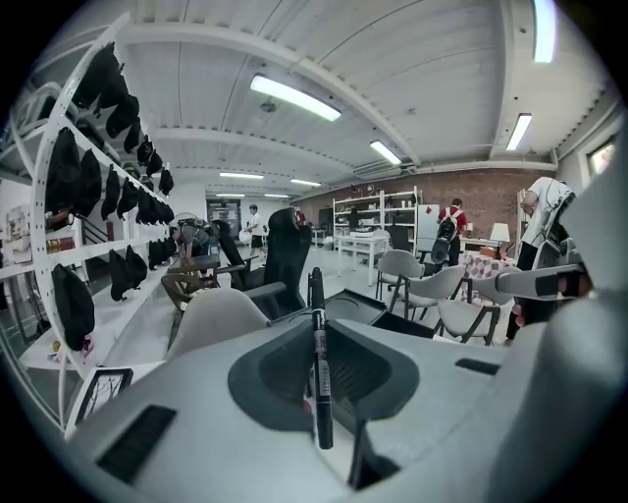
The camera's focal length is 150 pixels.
Operator: How far from the surface at x=316, y=149 is the box located at x=358, y=306? [meters]
Robot: 3.81m
Operator: What distance separates the box located at x=358, y=306 from the camera? [meters]
Robot: 0.34m
Operator: How far from the camera would you say the surface at x=389, y=222 is? [meters]
Robot: 3.88m
Operator: Determine the additional camera distance of the surface at x=290, y=191 over the surface at x=341, y=142. [meters]
Robot: 2.07m
